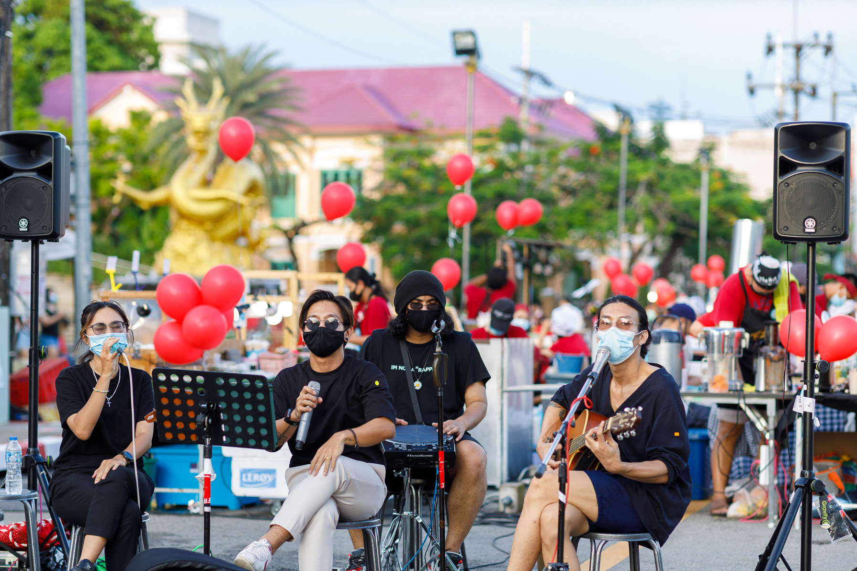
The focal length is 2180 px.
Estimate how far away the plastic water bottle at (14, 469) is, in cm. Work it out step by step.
Edge pixels: (12, 436), (14, 494)
True size ~ 31.6 cm
Size in pixels = sqrt((14 - 12)**2 + (494 - 436)**2) = 58 px
Distance = focal length * true size / size in pixels = 2180 * 31.6 / 58 = 1187.7 cm
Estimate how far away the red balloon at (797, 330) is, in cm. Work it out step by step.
Edge pixels: (801, 309), (801, 357)
True size ~ 33.5 cm
Size in pixels = 357 - 309 = 48 px
Distance = focal length * true size / size in pixels = 2180 * 33.5 / 48 = 1521.5 cm
